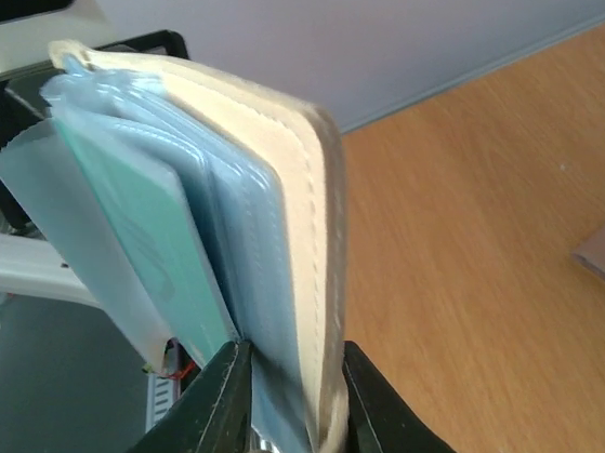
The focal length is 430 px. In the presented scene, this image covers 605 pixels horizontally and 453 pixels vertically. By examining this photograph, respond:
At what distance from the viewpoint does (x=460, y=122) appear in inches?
23.16

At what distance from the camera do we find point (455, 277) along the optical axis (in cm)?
47.3

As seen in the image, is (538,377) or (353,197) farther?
(353,197)

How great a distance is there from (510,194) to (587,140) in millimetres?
111

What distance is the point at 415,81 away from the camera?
0.687 m

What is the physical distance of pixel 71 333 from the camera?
2.109 ft

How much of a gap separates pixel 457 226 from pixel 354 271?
13.2 centimetres

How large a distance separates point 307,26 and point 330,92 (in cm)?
11.8

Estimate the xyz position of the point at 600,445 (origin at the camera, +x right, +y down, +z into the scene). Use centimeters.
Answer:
(23.9, 17.7, 35.5)

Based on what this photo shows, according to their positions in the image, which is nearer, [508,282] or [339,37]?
[508,282]

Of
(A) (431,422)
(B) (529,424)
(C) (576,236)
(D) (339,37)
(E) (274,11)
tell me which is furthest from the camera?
(D) (339,37)

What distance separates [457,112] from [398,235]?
210mm

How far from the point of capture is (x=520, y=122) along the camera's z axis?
0.551m

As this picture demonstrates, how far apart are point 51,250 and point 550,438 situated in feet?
1.612

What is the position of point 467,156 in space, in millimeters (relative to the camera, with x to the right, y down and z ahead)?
(213, -91, 554)

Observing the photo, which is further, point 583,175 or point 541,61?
point 541,61

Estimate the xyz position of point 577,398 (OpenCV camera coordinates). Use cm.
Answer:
(23.6, 14.8, 37.6)

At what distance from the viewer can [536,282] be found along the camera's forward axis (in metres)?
0.439

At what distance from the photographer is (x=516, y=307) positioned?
1.422ft

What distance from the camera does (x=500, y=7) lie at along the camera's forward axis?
61.5 cm

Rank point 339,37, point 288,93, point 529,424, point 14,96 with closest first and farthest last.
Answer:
point 14,96, point 529,424, point 339,37, point 288,93

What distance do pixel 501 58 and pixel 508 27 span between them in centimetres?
4.6

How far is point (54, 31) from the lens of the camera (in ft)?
0.498
